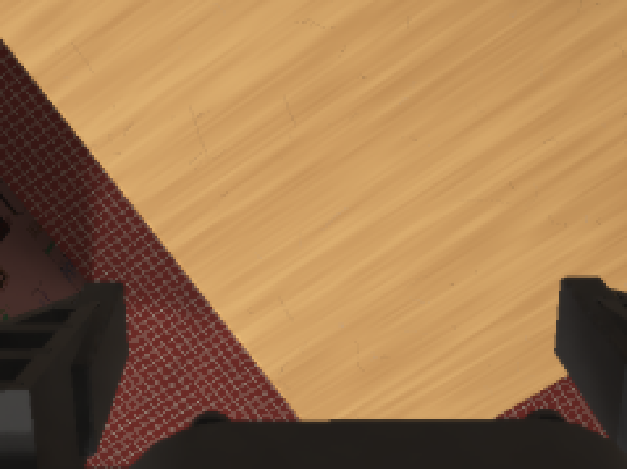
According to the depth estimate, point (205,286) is 15.9 inches from the camera.
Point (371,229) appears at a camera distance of 15.7 inches.
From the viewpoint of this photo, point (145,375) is 49.2 inches away.
